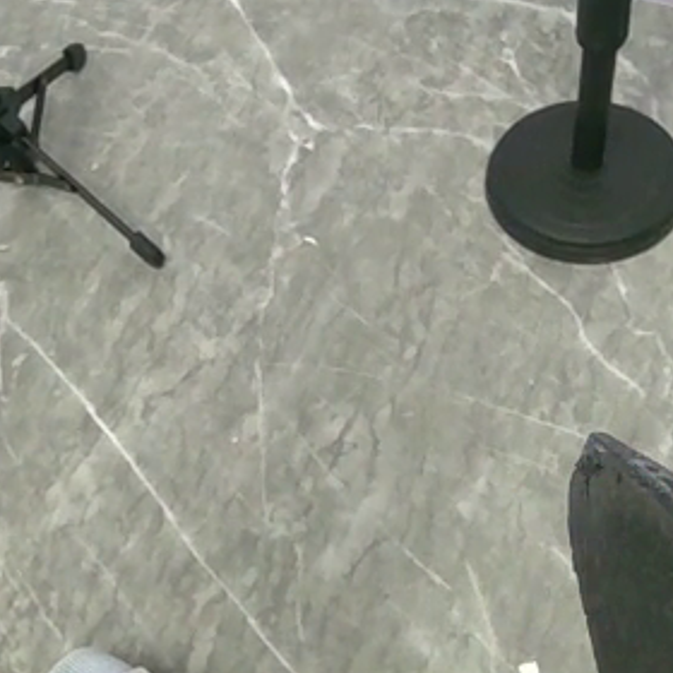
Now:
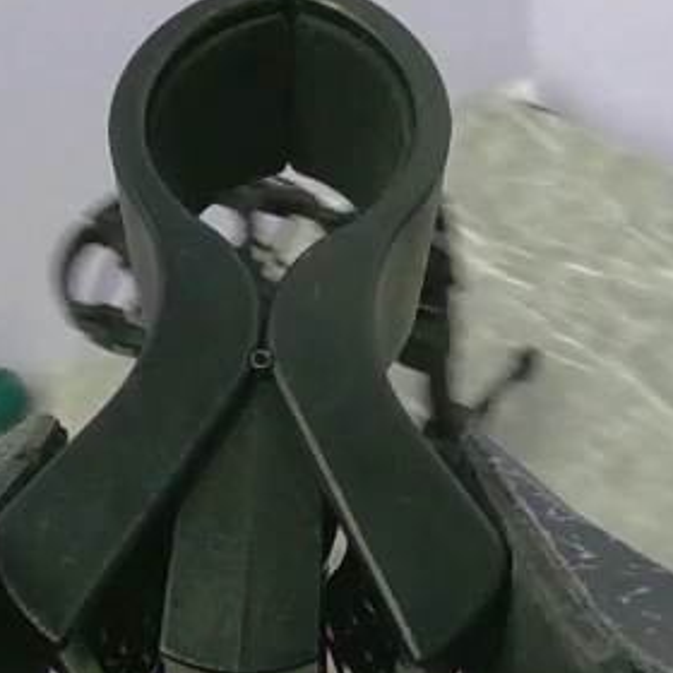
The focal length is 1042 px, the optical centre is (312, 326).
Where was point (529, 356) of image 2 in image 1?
[75, 51]
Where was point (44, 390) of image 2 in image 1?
out of view
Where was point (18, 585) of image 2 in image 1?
on the gripper
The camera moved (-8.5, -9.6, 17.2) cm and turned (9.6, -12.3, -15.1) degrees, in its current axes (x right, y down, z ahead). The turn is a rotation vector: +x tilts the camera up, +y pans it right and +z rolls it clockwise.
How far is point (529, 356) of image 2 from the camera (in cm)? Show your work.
In image 1: (75, 51)
Lens distortion: small
Corrected for the turn = (75, 51) rotated by (-9.6, 12.3, 15.1) degrees = (357, 213)
Parallax in x = 357 - 529 = -172 px
Pixels from centre = 357 - 312 = 45 px
Depth = (focal length * move right - pixels from centre * move ahead) / parallax = (1042 * (-8.5) - 45 * 17.2) / (-172) = (-8857 - 774) / (-172) = -9631 / (-172) = 56.0 cm
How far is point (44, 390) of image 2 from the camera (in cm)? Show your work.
In image 1: out of view, so can't triangulate
Estimated depth ~ 60.0 cm
